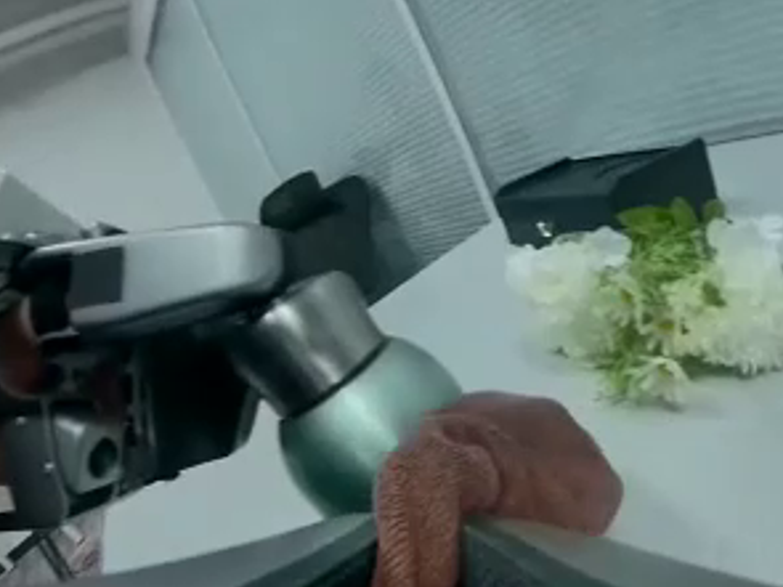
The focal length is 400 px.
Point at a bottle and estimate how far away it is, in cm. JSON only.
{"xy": [346, 389], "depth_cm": 12.7}
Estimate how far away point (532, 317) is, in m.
0.347
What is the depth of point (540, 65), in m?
0.777
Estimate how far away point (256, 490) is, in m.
0.294
